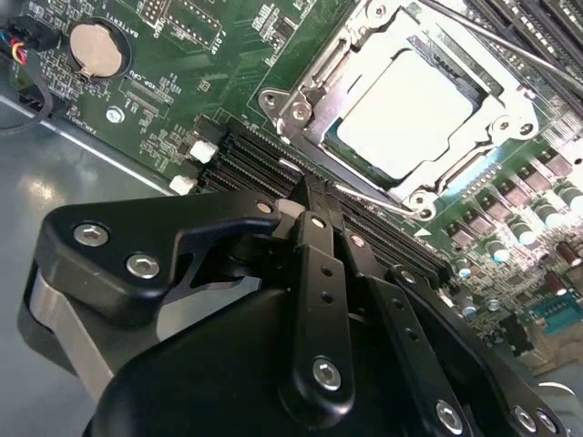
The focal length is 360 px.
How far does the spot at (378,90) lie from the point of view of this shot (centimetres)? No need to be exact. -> 14 cm
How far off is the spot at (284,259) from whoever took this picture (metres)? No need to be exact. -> 0.11 m
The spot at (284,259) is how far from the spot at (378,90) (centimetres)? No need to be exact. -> 8 cm
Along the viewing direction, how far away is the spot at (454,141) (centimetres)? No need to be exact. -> 15 cm
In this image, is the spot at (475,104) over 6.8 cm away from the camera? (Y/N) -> Y
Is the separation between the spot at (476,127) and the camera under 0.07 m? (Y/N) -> N
